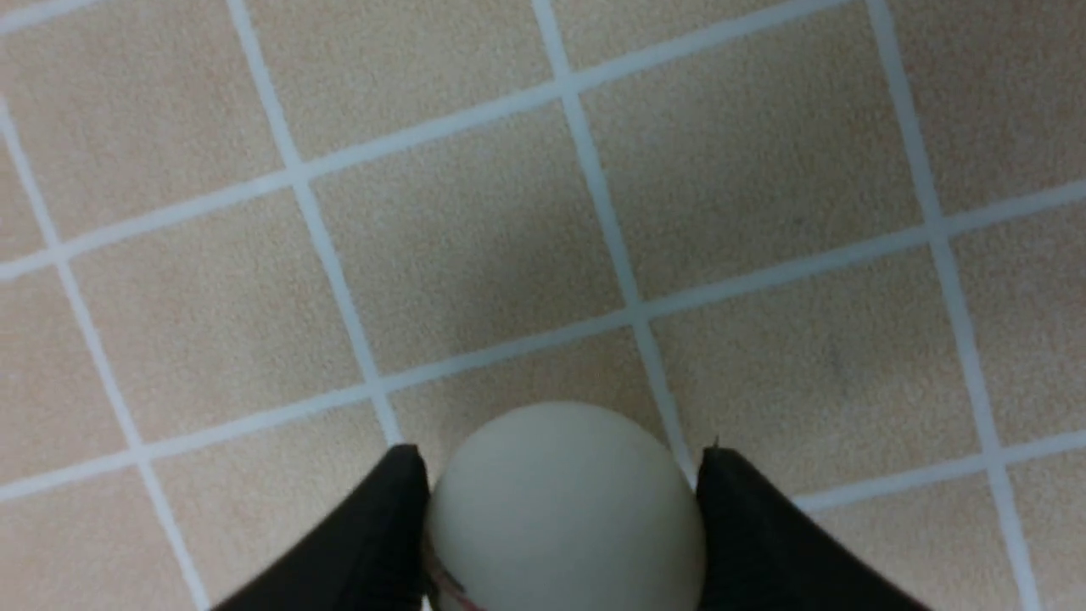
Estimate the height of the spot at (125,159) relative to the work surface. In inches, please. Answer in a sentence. Its height is 0.0 in.
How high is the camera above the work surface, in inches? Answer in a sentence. The camera is at 5.0 in.
